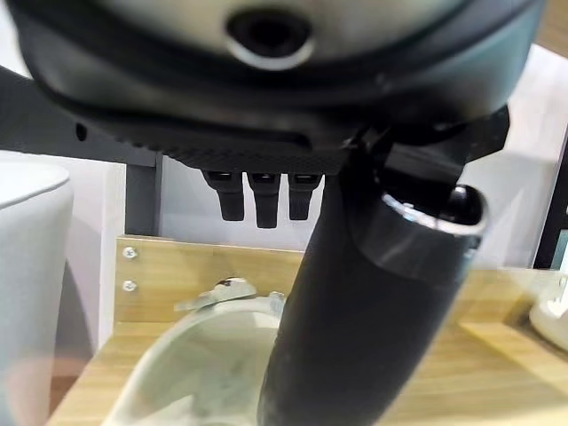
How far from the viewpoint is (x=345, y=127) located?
58mm

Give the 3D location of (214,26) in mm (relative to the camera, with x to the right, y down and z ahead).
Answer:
(-13, -32, 44)

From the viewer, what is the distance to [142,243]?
0.31 metres

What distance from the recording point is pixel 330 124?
5.7 centimetres

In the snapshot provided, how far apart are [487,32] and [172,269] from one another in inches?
13.54

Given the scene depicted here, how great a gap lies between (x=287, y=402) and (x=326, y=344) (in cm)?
3.2

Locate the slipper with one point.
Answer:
(203,363)

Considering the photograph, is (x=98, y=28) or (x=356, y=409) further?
(x=356, y=409)

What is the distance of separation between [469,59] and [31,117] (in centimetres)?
18.2

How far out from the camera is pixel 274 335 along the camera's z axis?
0.22 m

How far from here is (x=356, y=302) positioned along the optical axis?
6.8 cm

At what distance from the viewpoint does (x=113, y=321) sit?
0.32m

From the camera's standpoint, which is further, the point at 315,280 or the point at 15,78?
the point at 15,78

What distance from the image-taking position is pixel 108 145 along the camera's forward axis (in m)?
0.22

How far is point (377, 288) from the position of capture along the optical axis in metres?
0.06

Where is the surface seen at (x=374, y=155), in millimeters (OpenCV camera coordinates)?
(18, -16, 62)

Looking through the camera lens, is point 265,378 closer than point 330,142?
No

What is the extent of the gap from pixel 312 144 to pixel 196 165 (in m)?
0.03
